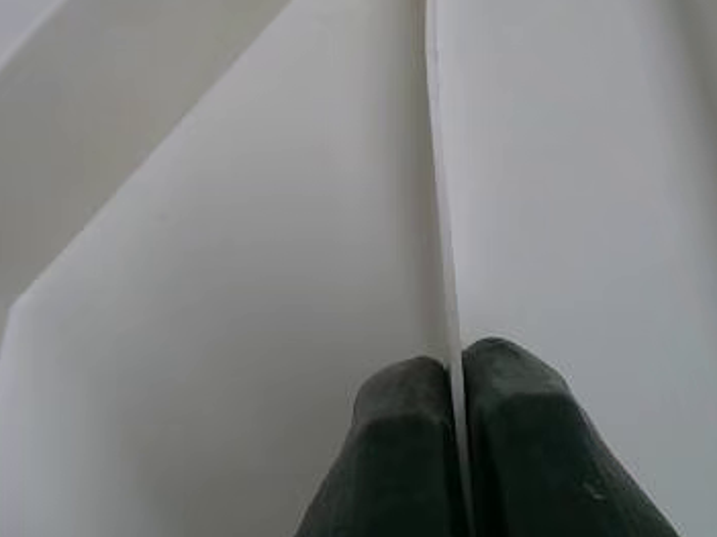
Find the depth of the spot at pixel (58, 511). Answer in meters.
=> ~0.122 m
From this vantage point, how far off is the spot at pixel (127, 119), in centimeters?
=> ~14.2 cm
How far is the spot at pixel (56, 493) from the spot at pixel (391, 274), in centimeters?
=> ~5.8 cm
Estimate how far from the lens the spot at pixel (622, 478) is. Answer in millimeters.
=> ~71 mm
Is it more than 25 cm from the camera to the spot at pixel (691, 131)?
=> no
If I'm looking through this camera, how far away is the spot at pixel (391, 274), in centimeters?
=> ~12.9 cm
